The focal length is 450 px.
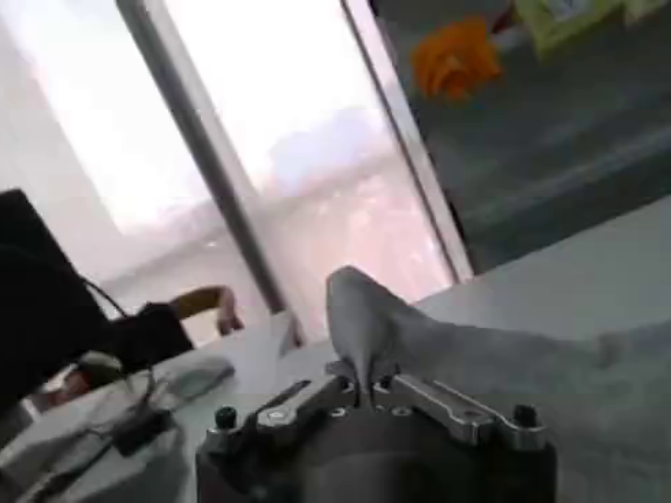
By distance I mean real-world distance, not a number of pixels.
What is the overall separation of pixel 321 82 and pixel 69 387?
1.29m

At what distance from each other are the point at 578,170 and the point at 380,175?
0.71 m

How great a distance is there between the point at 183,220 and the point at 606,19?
4.904 feet

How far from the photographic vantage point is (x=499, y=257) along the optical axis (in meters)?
1.47

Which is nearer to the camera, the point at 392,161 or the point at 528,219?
the point at 528,219

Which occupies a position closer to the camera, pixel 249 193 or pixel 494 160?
pixel 494 160

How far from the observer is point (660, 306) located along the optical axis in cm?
37.8

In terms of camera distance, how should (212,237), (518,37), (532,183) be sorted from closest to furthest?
1. (518,37)
2. (532,183)
3. (212,237)

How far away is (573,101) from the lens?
138.2 centimetres

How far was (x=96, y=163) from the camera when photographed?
175.9cm

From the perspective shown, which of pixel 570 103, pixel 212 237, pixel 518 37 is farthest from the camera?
pixel 212 237

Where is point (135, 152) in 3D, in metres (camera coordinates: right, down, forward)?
(-0.774, -0.384, 1.744)

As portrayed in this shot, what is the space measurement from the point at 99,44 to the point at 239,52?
1.751 ft

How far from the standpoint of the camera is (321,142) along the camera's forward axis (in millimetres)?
1646

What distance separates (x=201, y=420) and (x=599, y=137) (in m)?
1.25

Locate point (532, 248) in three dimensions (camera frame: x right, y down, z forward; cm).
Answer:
(63.5, -1.1, 145.4)

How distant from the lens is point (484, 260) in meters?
1.48

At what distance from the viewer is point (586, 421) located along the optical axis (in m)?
0.30

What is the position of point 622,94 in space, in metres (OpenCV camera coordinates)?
(0.874, -0.476, 1.372)

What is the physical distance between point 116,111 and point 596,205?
172.4 cm

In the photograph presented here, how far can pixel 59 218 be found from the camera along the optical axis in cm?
181.6

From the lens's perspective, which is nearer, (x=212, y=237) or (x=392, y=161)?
(x=392, y=161)

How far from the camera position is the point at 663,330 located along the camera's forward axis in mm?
351
